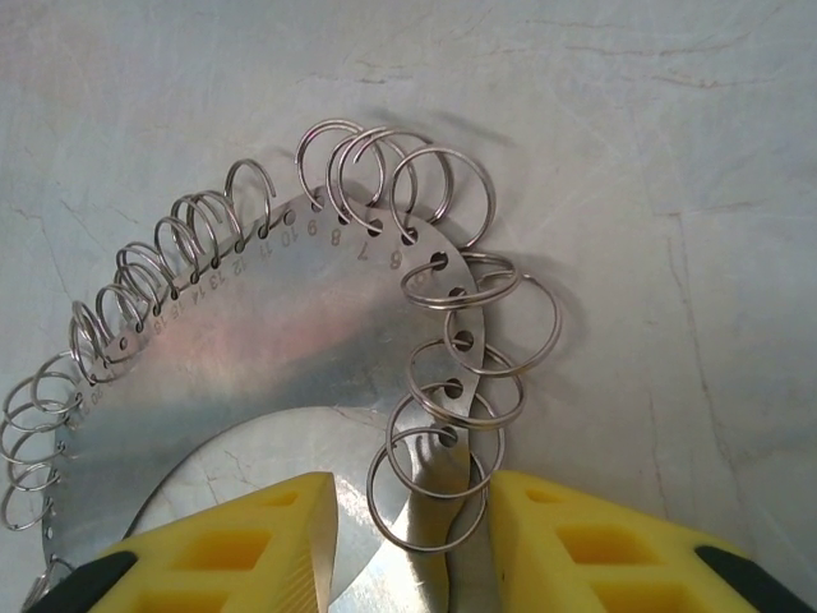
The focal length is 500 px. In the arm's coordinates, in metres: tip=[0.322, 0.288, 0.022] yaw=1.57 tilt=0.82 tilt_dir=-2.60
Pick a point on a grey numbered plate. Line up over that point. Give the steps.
Grey numbered plate: at (301, 319)
Going straight down, the gripper lands at: (436, 490)
Offset right in the image: about -0.037 m
Offset up in the image: about 0.039 m
Image right, in the arm's axes = (cos(yaw), sin(yaw)) = (cos(1.57), sin(1.57)) = (0.001, 1.000)
Image up, in the arm's axes = (-sin(yaw), cos(yaw)) = (-1.000, 0.001)
Move = offset right * image right + offset up * image up = -0.037 * (0.001, 1.000) + 0.039 * (-1.000, 0.001) = (-0.039, -0.037) m
New position = tip + move = (0.322, 0.288) + (-0.039, -0.037) = (0.283, 0.251) m
Distance to move = sqrt((-0.039)^2 + (-0.037)^2) = 0.054 m
Already lined up (within 0.02 m)? 0.054 >= 0.02, so no
